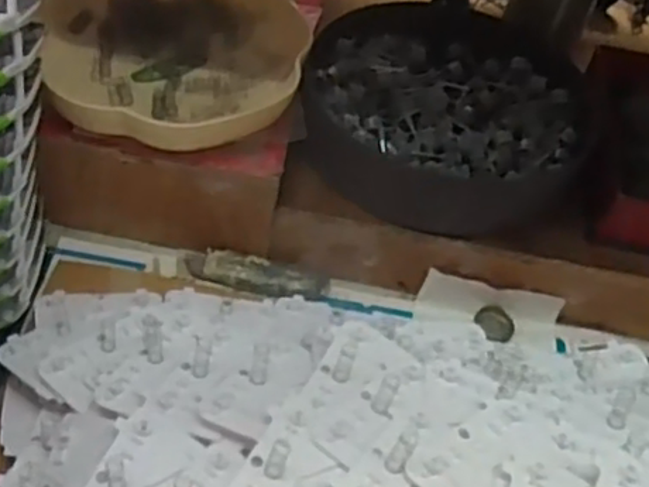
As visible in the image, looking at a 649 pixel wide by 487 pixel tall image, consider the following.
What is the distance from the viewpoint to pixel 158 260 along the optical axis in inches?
23.19

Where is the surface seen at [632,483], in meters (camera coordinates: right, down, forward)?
(0.143, 0.111, 0.402)

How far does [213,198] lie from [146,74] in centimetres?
10.7

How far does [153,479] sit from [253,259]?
0.221 m

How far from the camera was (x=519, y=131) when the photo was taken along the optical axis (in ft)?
2.005

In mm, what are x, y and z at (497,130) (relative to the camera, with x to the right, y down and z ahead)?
(126, -85, 609)

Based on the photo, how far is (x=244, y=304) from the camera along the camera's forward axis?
0.556m

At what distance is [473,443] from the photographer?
0.415m

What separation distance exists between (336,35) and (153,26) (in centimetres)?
14.6

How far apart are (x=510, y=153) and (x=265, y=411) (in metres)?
0.284

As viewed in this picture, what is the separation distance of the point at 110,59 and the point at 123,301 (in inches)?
7.06

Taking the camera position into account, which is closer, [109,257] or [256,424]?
[256,424]

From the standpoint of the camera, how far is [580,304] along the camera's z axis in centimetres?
59.0

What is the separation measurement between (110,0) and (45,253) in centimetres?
20.5

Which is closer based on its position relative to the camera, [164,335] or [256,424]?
[256,424]

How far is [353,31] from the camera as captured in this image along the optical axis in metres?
0.646

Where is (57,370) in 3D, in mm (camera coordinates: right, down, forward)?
(-157, 75, 463)

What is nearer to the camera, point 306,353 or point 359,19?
point 306,353

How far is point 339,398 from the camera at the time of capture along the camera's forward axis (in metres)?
0.433

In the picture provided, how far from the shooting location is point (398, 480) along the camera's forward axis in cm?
39.6

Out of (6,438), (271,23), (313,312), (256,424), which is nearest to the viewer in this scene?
(256,424)

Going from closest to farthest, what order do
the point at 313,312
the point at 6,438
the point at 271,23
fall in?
the point at 6,438 < the point at 313,312 < the point at 271,23

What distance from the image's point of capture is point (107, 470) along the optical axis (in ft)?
1.301
